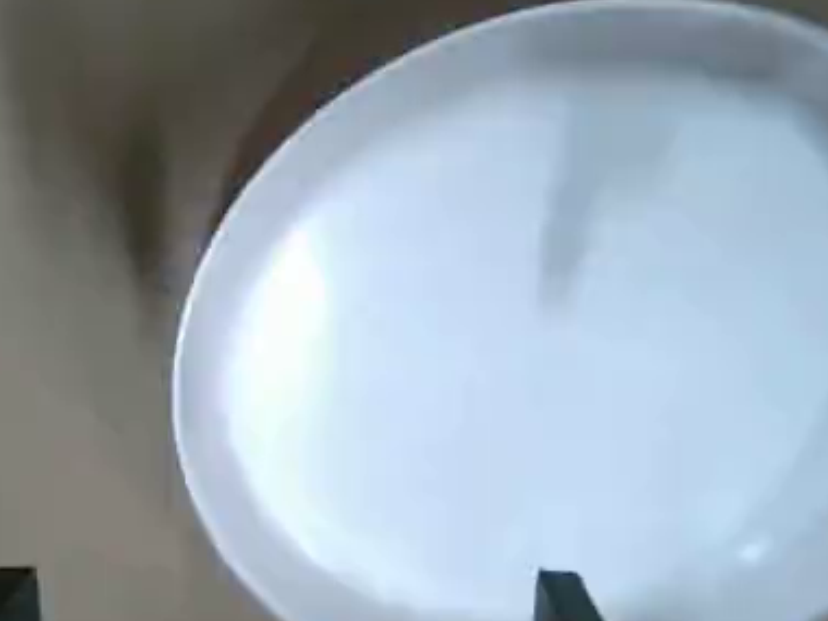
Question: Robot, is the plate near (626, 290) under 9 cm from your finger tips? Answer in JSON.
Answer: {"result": false}

